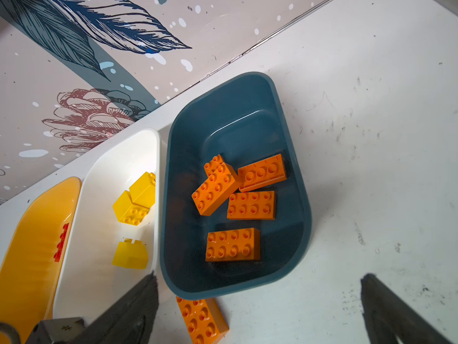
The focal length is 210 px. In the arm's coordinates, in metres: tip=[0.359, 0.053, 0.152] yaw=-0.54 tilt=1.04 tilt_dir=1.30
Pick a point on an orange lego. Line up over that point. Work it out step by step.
Orange lego: at (202, 320)
Spot straight below the gripper: (317, 290)
Gap right in the picture ≈ -0.119 m
Gap up in the picture ≈ -0.027 m
Picture right, in the arm's axes = (cos(yaw), sin(yaw)) = (cos(-0.54), sin(-0.54)) = (0.858, -0.514)
Picture up, in the arm's axes = (-sin(yaw), cos(yaw)) = (0.514, 0.858)
Move = gap right × picture right + gap up × picture up = -0.119 × (0.858, -0.514) + (-0.027) × (0.514, 0.858) = (-0.116, 0.038) m
New position = tip + move = (0.359, 0.053) + (-0.116, 0.038) = (0.243, 0.091) m
Length of the move = √((-0.116)² + 0.038²) = 0.122 m
Lined up already (within 0.02 m)? 0.122 ≥ 0.02, so no
